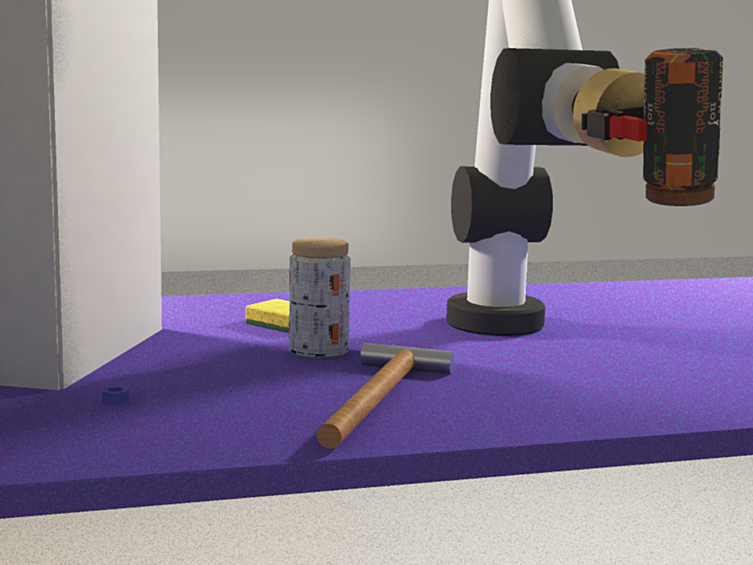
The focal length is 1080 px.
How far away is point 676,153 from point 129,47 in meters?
0.68

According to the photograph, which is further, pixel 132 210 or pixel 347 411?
pixel 132 210

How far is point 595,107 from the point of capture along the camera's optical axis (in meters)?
1.04

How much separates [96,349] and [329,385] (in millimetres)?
280

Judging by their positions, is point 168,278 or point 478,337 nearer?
point 478,337

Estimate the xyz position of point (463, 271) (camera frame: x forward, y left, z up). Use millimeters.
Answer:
(6226, -501, 66)

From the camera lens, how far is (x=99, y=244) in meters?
1.25

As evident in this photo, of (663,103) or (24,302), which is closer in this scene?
(663,103)

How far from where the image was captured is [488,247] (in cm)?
148.3

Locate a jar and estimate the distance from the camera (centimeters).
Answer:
[682,125], 95.2 centimeters

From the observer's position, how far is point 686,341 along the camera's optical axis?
1470mm

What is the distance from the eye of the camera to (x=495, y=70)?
3.989 ft

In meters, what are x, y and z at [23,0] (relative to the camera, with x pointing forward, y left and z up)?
(1.106, 0.363, 0.289)

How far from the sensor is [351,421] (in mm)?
1045

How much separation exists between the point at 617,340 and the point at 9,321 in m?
0.78

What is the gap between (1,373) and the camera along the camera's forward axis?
46.91 inches

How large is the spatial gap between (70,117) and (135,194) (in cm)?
19.7

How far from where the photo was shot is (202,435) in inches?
41.39
